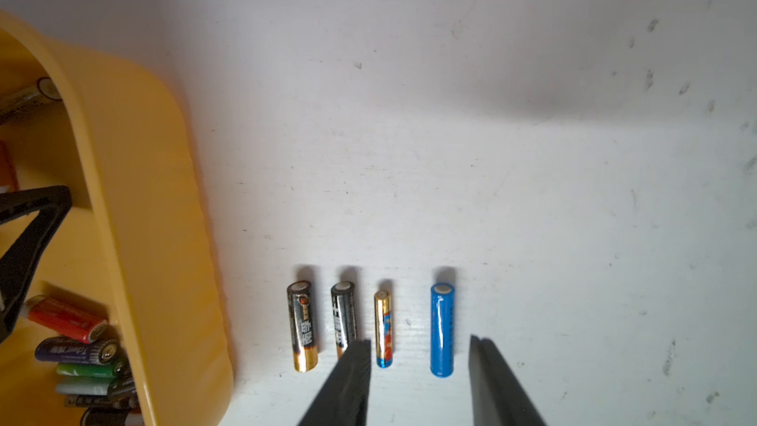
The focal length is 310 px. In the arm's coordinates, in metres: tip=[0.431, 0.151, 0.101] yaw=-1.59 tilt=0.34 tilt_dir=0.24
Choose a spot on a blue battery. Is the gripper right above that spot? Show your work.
Blue battery: at (442, 290)
Where the gripper would land: (429, 250)
Error right in the picture ≈ 0.007 m
Error up in the picture ≈ -0.018 m
Picture right, in the arm's axes = (cos(yaw), sin(yaw)) = (cos(-1.59), sin(-1.59)) = (-0.019, -1.000)
Picture up, in the arm's axes = (-sin(yaw), cos(yaw)) = (1.000, -0.019)
Move = error right * picture right + error up * picture up = 0.007 * (-0.019, -1.000) + (-0.018) * (1.000, -0.019) = (-0.018, -0.007) m
Target = tip + move = (0.431, 0.151) + (-0.018, -0.007) = (0.413, 0.144) m
Distance to move = sqrt((-0.018)^2 + (-0.007)^2) = 0.019 m
Lined up (within 0.02 m)? 0.019 < 0.02, so yes
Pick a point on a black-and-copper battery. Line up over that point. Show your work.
Black-and-copper battery: at (300, 288)
Where the gripper would land: (429, 250)
Error right in the picture ≈ -0.075 m
Error up in the picture ≈ -0.021 m
Picture right, in the arm's axes = (cos(yaw), sin(yaw)) = (cos(-1.59), sin(-1.59)) = (-0.019, -1.000)
Picture up, in the arm's axes = (-sin(yaw), cos(yaw)) = (1.000, -0.019)
Move = error right * picture right + error up * picture up = -0.075 * (-0.019, -1.000) + (-0.021) * (1.000, -0.019) = (-0.020, 0.075) m
Target = tip + move = (0.431, 0.151) + (-0.020, 0.075) = (0.411, 0.226) m
Distance to move = sqrt((-0.020)^2 + 0.075^2) = 0.078 m
Lined up already (within 0.02 m)? 0.078 >= 0.02, so no
